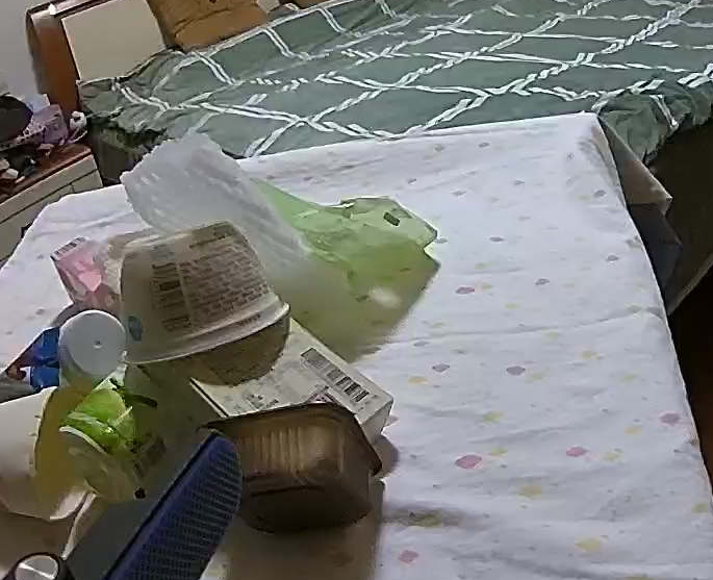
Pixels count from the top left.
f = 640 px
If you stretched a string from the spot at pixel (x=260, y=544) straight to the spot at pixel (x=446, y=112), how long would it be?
3.7 feet
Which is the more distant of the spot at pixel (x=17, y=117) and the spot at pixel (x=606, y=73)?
the spot at pixel (x=17, y=117)
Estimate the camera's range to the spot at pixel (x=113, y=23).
7.5 feet
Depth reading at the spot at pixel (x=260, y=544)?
0.9 feet
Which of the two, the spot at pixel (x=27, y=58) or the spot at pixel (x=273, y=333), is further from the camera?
the spot at pixel (x=27, y=58)
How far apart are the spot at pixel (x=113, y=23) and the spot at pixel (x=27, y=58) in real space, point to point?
1.3 feet
